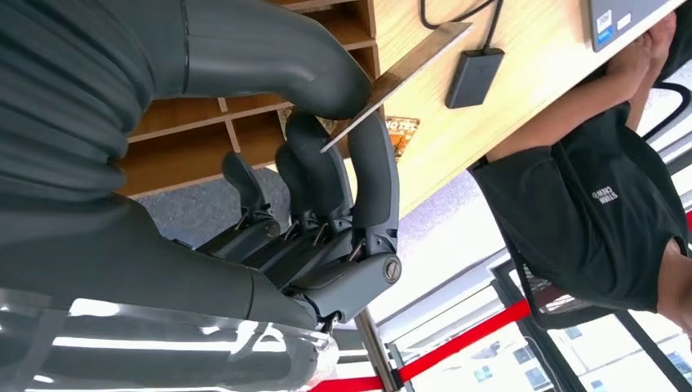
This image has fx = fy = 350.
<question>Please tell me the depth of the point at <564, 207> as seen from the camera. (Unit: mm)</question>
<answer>521</answer>
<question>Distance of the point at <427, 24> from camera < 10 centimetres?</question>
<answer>Nope</answer>
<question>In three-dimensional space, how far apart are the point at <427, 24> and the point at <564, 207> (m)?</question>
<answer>0.386</answer>
